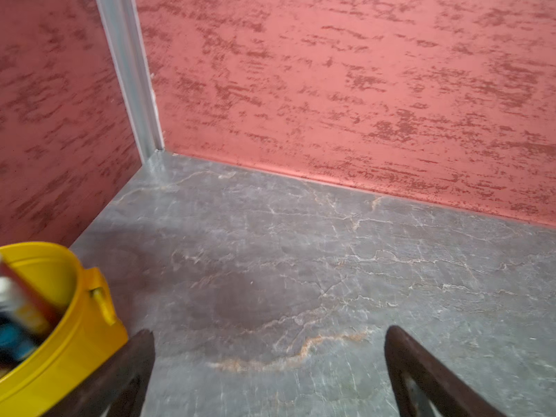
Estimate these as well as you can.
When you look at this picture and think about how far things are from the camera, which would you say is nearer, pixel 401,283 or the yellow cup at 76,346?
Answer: Closer: the yellow cup at 76,346
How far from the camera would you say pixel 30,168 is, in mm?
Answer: 246 millimeters, roughly.
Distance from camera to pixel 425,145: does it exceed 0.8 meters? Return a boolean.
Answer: False
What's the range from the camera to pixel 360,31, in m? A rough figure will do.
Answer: Close to 0.31 meters.
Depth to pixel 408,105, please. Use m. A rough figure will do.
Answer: 0.37 meters, roughly.
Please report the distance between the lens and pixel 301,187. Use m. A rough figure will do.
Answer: Approximately 0.43 meters.
